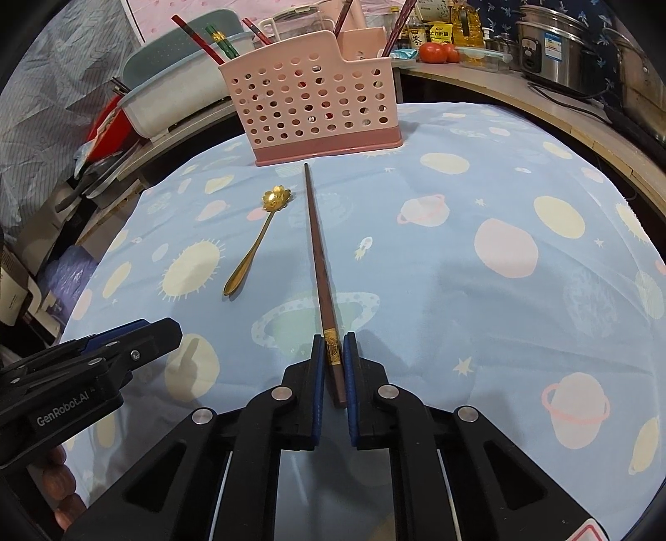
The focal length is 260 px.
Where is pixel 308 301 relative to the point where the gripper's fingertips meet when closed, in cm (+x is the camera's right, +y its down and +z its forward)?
(-1.7, -2.4, 2.1)

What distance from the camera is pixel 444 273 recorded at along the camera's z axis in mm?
141

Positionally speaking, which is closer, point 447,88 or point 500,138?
point 500,138

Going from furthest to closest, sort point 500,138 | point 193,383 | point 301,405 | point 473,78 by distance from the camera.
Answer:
1. point 473,78
2. point 500,138
3. point 193,383
4. point 301,405

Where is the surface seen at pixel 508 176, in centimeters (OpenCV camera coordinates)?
(16.0, -9.6, 18.6)

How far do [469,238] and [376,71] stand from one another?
19.2cm

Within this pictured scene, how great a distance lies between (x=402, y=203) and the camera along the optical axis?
0.186 metres

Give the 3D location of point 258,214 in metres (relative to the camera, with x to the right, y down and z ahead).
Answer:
(-0.069, -0.058, 0.220)

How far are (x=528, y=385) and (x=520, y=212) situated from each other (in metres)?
0.133

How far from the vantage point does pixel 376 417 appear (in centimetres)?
7.0

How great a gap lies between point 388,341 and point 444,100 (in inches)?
26.96

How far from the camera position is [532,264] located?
129 millimetres

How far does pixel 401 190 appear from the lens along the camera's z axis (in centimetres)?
19.7

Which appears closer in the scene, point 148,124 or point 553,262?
point 553,262

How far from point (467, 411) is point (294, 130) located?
0.293 meters

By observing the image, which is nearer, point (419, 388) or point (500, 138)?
point (419, 388)

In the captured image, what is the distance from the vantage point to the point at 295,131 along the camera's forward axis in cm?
25.3

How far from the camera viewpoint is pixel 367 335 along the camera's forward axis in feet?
0.421

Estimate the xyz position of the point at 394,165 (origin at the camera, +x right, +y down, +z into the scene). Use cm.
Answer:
(5.7, -11.0, 22.6)

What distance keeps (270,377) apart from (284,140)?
0.837 ft

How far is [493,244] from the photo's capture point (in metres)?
0.145

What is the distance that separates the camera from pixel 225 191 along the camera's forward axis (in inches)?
10.60

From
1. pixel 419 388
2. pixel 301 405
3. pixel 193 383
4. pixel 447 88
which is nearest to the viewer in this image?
pixel 301 405

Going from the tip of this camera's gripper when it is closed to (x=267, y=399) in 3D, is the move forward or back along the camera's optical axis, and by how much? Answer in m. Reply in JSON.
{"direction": "back", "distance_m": 0.057}

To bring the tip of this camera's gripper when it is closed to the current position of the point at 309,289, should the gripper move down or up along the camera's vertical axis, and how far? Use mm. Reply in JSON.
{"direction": "up", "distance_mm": 31}

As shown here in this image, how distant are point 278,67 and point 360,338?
0.262 m

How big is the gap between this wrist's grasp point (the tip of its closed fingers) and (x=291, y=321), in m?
0.032
